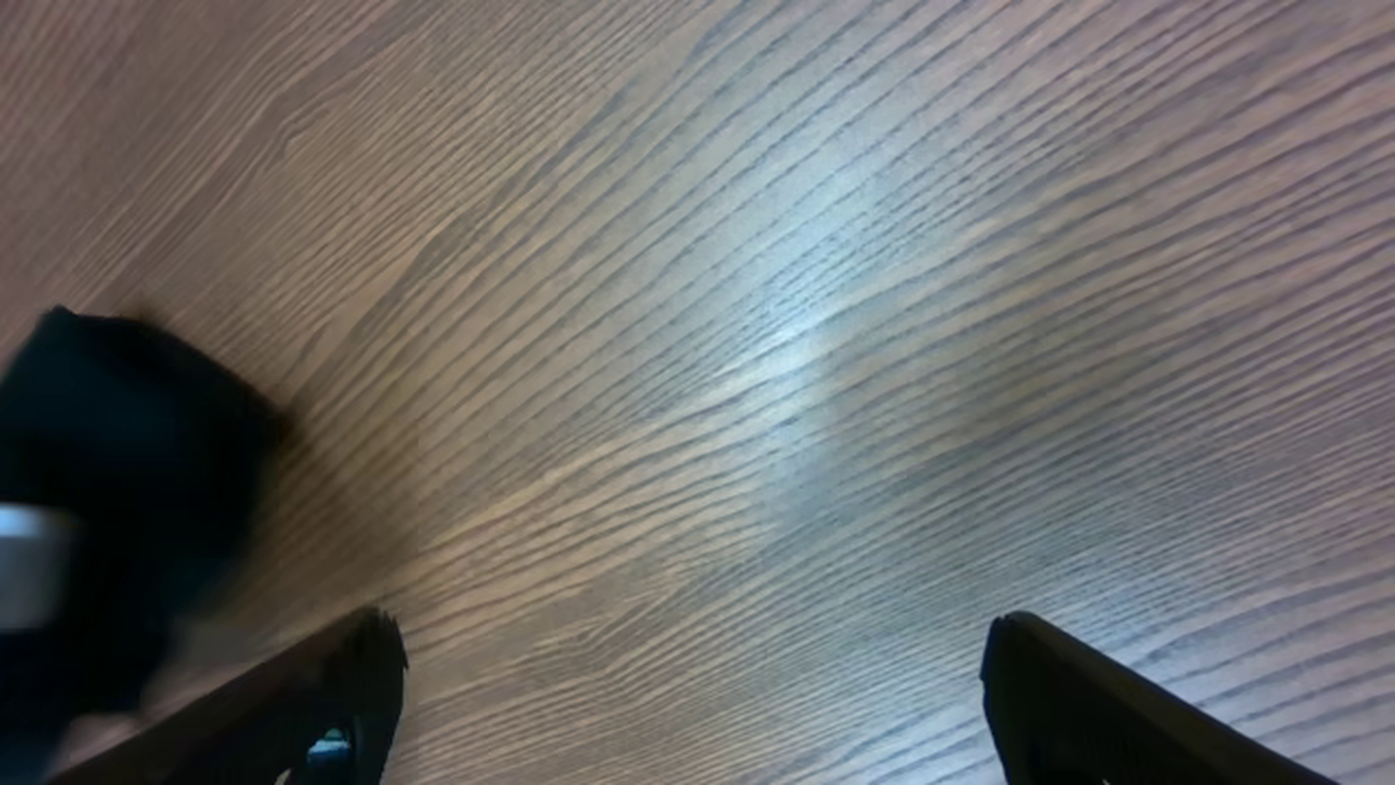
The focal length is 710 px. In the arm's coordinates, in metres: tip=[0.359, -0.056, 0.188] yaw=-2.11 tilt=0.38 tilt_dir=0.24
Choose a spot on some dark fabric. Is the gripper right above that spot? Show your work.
Dark fabric: pixel (138, 432)
Spot straight below the gripper: (826, 401)
Gap right in the picture ≈ -0.339 m
Gap up in the picture ≈ -0.029 m
Picture right, in the arm's axes = (cos(yaw), sin(yaw)) = (cos(-2.11), sin(-2.11)) = (-0.513, -0.858)
Picture up, in the arm's axes = (-sin(yaw), cos(yaw)) = (0.858, -0.513)
Move = gap right × picture right + gap up × picture up = -0.339 × (-0.513, -0.858) + (-0.029) × (0.858, -0.513) = (0.149, 0.306) m
Goal = tip + move = (0.359, -0.056) + (0.149, 0.306) = (0.508, 0.250) m
Distance to move = √(0.149² + 0.306²) = 0.340 m
Lined up (within 0.02 m)? 0.340 ≥ 0.02, so no
